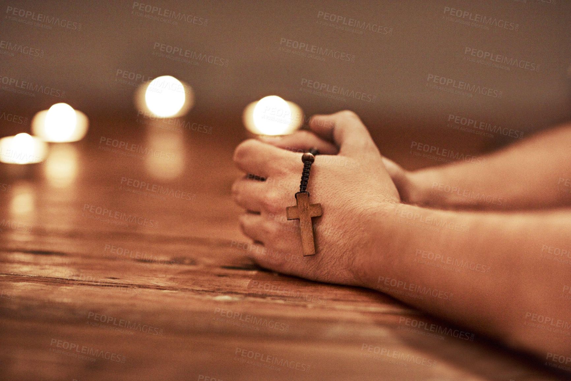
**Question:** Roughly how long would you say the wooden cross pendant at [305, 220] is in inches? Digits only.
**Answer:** 1.5

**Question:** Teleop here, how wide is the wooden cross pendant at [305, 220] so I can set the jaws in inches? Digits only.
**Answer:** 0.8

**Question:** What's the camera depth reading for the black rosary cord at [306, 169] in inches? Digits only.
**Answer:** 11.9

